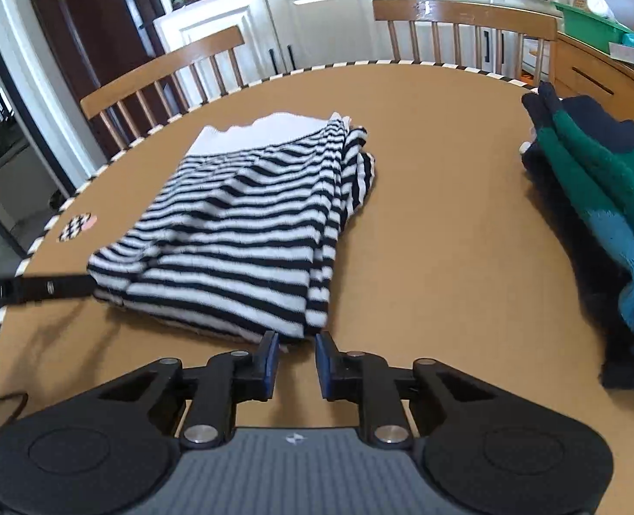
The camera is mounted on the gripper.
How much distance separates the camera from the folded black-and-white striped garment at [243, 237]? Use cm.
24.0 centimeters
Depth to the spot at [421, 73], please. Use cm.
51.1 centimeters
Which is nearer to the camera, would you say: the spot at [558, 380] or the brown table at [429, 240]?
The spot at [558, 380]
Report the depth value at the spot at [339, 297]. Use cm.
22.4 centimeters
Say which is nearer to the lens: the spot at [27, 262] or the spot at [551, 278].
The spot at [551, 278]
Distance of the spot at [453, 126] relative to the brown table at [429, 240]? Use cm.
21.2 centimeters
